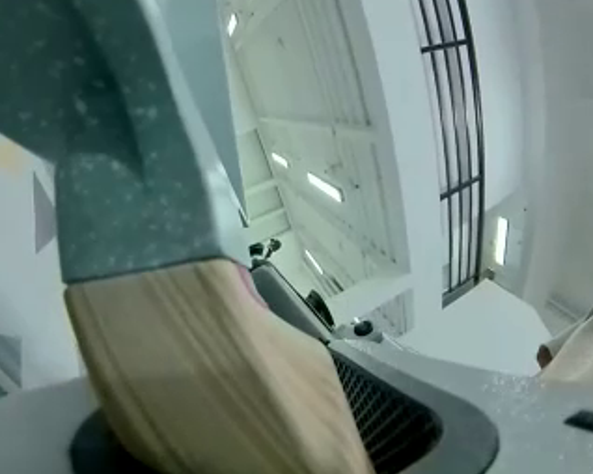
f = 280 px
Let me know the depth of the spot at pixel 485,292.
approximately 3.39 m

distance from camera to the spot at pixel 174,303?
approximately 0.13 m

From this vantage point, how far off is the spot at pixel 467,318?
approximately 3.23 m

